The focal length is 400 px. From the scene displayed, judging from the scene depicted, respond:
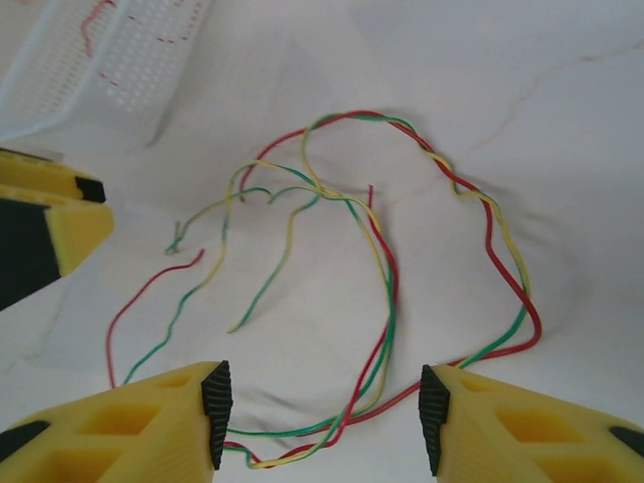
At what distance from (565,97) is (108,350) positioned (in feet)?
1.347

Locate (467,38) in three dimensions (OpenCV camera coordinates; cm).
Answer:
(10.6, -14.6, 28.3)

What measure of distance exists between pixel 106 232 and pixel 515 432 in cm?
20.6

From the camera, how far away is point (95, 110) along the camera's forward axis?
1.246 feet

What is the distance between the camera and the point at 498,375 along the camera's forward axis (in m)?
0.196

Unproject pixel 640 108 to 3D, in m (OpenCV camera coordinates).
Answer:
(0.169, -0.070, 0.207)

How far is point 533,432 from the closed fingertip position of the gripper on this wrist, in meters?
0.044

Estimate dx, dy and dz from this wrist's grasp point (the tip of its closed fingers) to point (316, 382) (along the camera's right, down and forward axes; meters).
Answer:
(-0.004, 0.054, 0.151)

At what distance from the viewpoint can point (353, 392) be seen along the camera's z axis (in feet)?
0.750

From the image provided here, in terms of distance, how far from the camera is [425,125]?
274 millimetres

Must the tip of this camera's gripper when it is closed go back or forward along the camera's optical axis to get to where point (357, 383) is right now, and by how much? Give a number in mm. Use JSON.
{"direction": "forward", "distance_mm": 131}

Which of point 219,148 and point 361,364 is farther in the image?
point 219,148

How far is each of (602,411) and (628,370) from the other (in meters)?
0.021

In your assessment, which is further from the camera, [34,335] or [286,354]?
[34,335]

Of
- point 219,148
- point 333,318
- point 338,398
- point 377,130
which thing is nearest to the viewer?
point 338,398

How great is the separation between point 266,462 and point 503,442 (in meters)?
0.205

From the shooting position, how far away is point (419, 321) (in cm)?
22.7

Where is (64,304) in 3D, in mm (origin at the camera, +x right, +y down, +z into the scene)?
(-284, 70, 436)

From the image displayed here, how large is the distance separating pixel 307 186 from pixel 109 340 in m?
0.241

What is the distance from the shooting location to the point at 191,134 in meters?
0.428

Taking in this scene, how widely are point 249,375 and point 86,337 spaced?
219 mm

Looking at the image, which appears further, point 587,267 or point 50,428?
point 587,267

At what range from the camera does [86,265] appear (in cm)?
44.4

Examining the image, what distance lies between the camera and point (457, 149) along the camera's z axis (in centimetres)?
25.4

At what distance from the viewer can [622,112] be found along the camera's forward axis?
21.1cm

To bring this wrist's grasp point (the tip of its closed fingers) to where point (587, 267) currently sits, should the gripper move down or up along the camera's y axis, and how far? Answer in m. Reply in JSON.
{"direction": "up", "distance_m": 0.021}

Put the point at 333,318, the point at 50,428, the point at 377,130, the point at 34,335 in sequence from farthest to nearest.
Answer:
the point at 34,335, the point at 377,130, the point at 333,318, the point at 50,428
